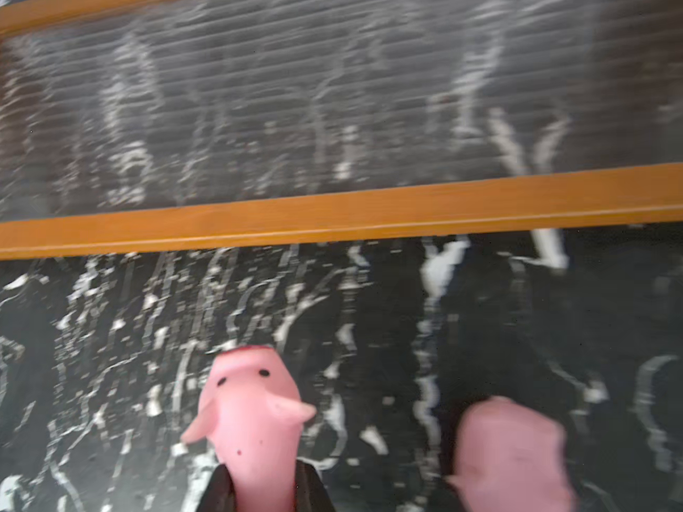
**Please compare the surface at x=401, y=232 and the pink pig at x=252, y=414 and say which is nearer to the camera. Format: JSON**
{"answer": "pink pig at x=252, y=414"}

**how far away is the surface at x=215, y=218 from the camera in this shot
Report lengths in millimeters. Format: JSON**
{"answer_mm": 168}

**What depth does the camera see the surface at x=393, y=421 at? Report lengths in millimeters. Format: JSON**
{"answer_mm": 159}

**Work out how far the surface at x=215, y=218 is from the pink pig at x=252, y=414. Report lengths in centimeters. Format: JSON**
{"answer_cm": 11.1}

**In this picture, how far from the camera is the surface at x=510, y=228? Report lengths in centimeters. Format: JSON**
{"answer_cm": 16.7}

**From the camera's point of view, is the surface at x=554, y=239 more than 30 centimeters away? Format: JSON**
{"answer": false}

